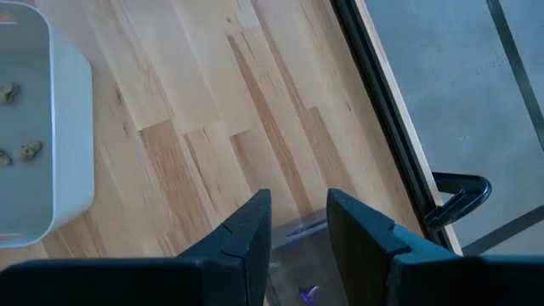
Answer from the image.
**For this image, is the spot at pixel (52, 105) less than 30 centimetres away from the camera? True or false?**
true

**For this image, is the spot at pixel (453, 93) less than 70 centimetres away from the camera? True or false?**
false

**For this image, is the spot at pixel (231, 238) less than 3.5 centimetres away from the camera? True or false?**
false

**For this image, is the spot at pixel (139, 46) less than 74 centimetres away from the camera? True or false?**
true

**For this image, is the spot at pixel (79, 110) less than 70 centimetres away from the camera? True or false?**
true

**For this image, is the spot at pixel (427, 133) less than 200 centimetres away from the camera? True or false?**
true

